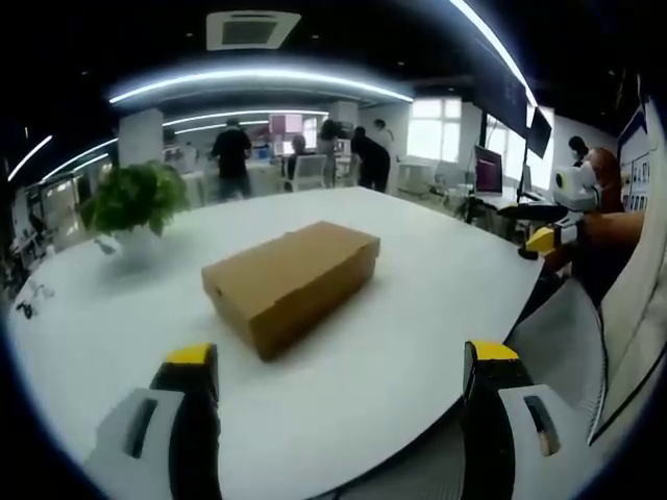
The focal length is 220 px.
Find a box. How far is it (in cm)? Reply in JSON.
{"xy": [272, 291], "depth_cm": 26.9}
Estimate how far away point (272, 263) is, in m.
0.332
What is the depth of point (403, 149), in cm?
525.6
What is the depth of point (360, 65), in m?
3.288
